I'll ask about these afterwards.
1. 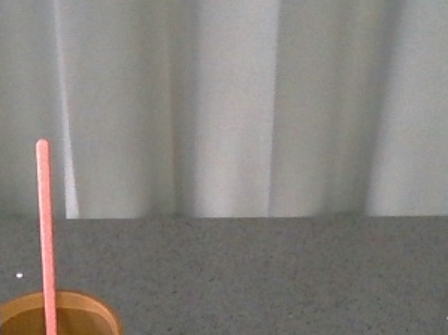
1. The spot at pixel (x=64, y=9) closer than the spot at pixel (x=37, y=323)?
No
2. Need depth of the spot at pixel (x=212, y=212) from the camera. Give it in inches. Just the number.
26.0
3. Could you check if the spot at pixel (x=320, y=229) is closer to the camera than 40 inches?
Yes
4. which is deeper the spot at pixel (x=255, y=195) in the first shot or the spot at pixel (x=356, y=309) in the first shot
spot at pixel (x=255, y=195) in the first shot
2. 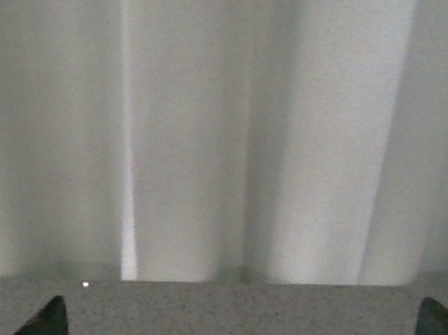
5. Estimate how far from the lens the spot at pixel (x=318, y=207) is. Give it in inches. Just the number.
20.5
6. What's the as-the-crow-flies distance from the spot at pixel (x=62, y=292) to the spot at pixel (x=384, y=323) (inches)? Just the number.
11.5
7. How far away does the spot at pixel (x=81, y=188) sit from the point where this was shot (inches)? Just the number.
21.4
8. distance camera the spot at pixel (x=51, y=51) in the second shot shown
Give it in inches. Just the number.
18.4
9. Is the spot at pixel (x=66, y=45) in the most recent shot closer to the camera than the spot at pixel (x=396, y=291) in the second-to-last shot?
Yes
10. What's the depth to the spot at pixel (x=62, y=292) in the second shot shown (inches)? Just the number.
21.3
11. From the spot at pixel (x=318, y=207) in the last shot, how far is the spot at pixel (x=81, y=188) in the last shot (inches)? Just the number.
8.5
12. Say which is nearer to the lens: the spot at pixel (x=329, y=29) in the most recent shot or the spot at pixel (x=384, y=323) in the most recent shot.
spot at pixel (x=329, y=29) in the most recent shot
